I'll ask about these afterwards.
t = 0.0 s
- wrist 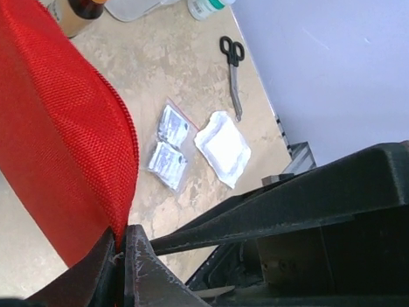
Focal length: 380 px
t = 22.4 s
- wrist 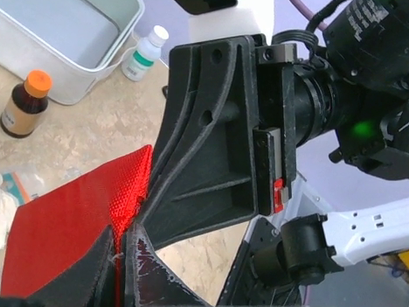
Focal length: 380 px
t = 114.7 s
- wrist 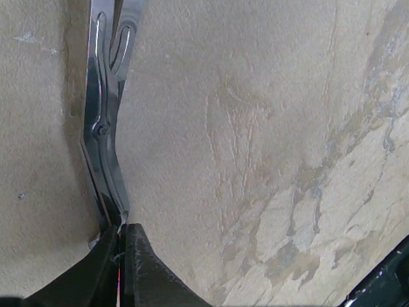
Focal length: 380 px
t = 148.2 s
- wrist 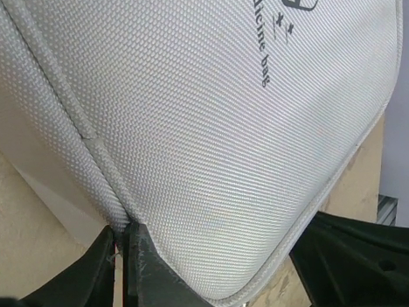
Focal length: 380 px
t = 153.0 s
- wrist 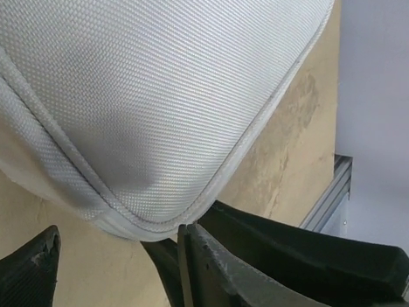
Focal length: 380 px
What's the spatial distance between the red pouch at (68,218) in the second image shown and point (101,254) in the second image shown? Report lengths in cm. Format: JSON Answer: {"answer_cm": 6.9}
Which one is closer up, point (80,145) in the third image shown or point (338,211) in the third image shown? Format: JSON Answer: {"answer": "point (80,145) in the third image shown"}
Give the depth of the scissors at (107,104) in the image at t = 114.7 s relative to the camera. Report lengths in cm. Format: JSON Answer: {"answer_cm": 12.5}
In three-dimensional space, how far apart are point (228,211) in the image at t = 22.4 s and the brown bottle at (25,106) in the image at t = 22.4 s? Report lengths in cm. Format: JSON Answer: {"answer_cm": 31.2}
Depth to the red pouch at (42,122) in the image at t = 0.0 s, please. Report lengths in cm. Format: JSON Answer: {"answer_cm": 13.4}
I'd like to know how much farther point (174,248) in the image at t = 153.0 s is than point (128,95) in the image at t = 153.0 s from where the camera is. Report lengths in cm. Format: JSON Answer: {"answer_cm": 4.9}
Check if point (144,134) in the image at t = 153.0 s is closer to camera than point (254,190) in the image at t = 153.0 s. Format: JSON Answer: {"answer": true}
